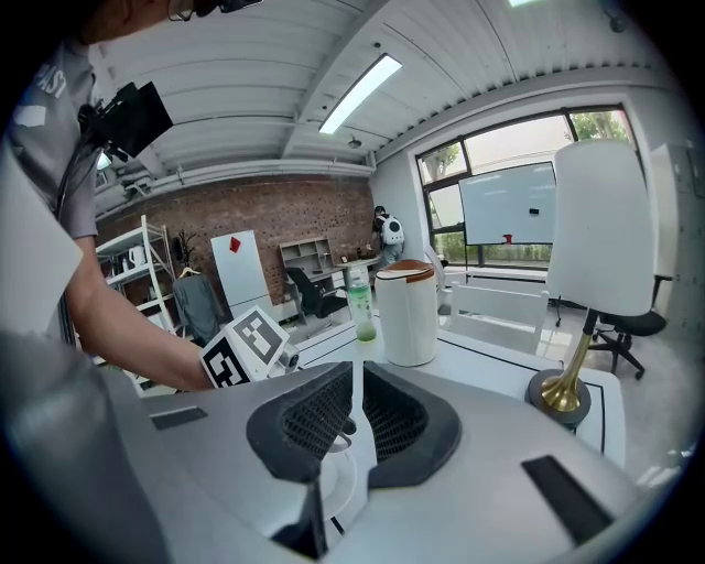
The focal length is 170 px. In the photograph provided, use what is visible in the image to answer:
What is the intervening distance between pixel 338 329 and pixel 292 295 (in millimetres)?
2384

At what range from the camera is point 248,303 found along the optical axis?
1928 millimetres

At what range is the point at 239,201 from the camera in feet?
7.288

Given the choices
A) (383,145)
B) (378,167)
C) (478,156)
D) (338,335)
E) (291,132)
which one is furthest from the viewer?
(378,167)

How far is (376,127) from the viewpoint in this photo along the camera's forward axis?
2155 mm

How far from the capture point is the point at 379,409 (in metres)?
0.084

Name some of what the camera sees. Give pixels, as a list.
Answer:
- plate [336,491]

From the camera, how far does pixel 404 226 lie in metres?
3.256

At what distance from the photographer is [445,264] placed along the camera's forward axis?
283.8cm

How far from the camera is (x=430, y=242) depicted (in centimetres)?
311.1

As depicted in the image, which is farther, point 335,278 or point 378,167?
point 378,167

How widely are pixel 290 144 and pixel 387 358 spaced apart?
113.55 inches

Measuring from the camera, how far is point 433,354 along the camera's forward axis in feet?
1.170

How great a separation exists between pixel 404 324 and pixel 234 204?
3.018 m

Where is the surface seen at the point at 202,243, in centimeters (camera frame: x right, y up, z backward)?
(-228.3, 55.7, -197.5)

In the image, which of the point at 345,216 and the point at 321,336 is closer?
the point at 321,336

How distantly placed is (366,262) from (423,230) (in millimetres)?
1286

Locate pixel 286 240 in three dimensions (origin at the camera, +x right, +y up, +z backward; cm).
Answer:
(-114.8, 69.7, -273.7)
